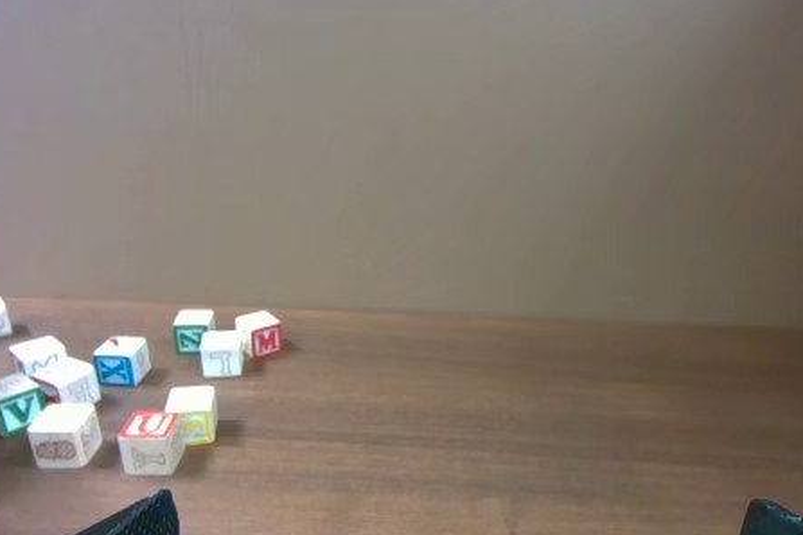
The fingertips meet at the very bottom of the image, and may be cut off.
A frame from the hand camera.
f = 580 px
[request] Which do the jaws come closer to, the pale wooden cube @ 65,438 or the green-lettered cube @ 9,395?
[reply] Pretty sure it's the pale wooden cube.
